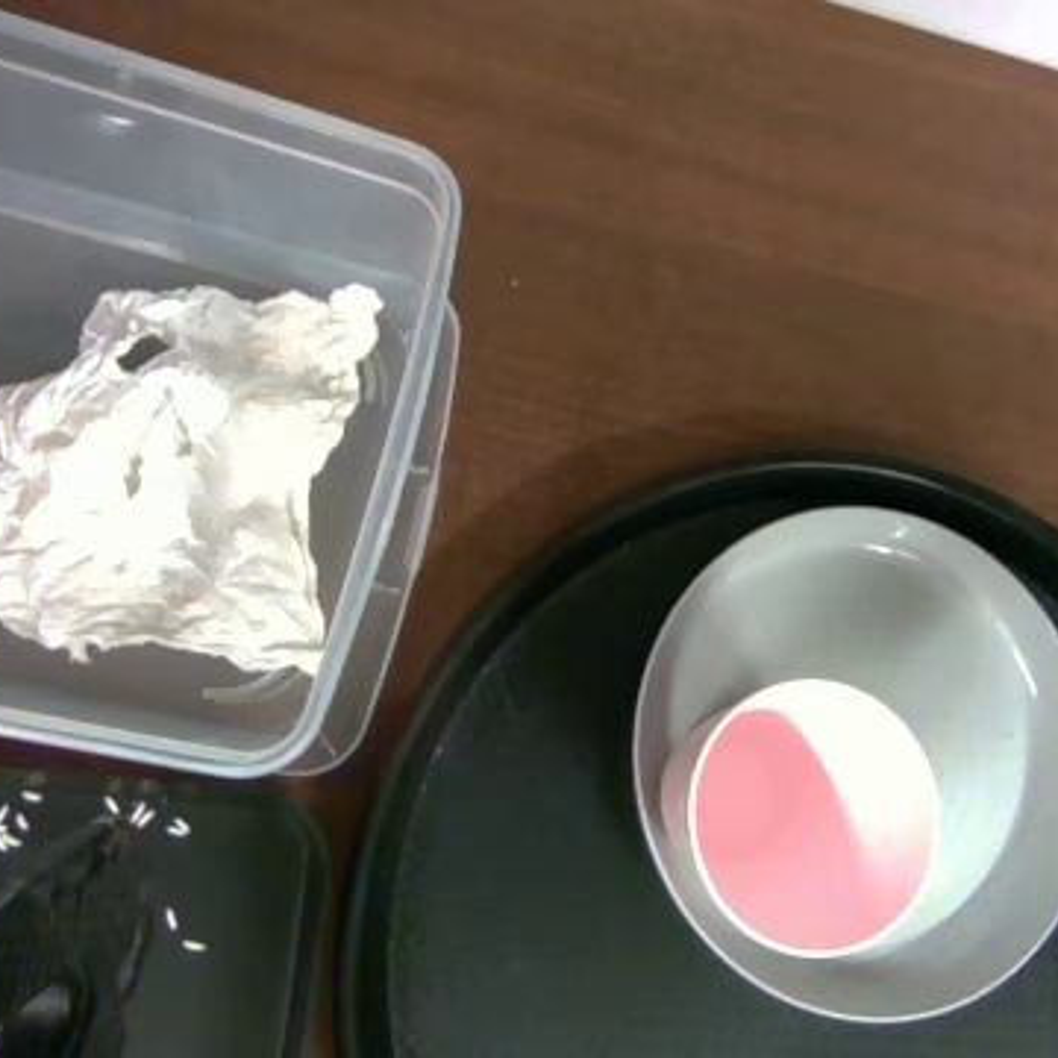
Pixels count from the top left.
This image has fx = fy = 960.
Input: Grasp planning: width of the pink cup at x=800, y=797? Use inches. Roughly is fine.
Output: 3
